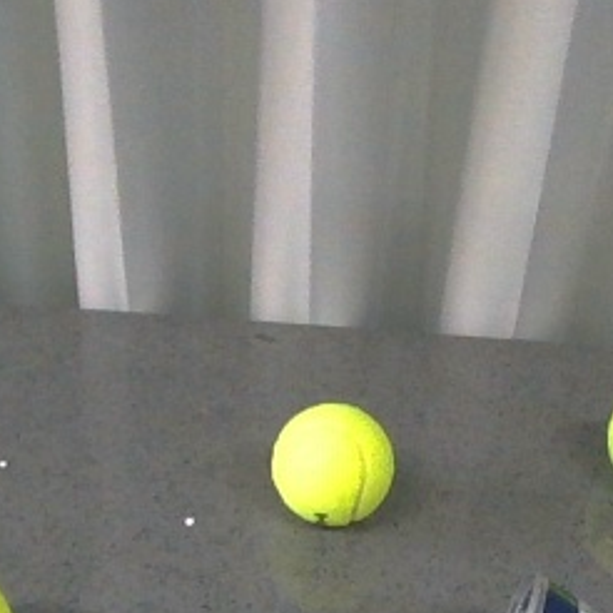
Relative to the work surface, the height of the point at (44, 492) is 0 cm.
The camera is 35 cm above the work surface.
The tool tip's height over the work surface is 28 cm.
